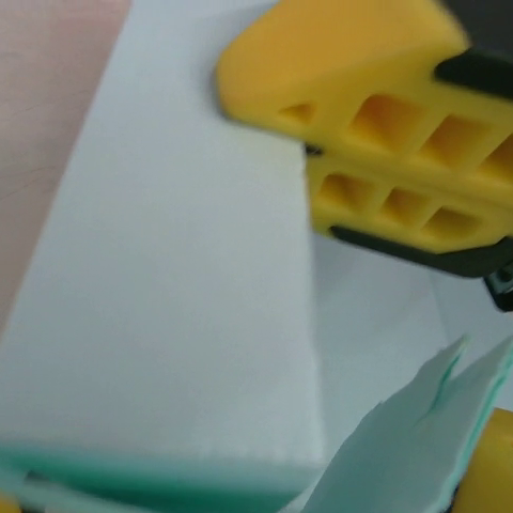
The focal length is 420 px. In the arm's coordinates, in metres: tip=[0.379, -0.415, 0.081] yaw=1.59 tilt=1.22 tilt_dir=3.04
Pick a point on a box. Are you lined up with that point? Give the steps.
Box: pixel (184, 310)
Going straight down, the gripper lands at: (174, 485)
Offset right in the image ~ -0.022 m, after correcting for the viewing angle (in raw pixels, the point is right of the landing spot)
Offset up in the image ~ -0.007 m, after correcting for the viewing angle (in raw pixels, the point is above the landing spot)
Image right, in the arm's axes = (cos(yaw), sin(yaw)) = (cos(1.59), sin(1.59)) = (-0.019, 1.000)
Image up, in the arm's axes = (-sin(yaw), cos(yaw)) = (-1.000, -0.019)
Move = offset right * image right + offset up * image up = -0.022 * (-0.019, 1.000) + (-0.007) * (-1.000, -0.019) = (0.007, -0.022) m
Target = tip + move = (0.379, -0.415) + (0.007, -0.022) = (0.386, -0.437) m
Distance to move = sqrt(0.007**2 + (-0.022)**2) = 0.023 m
Lined up (within 0.02 m)? 0.023 >= 0.02, so no
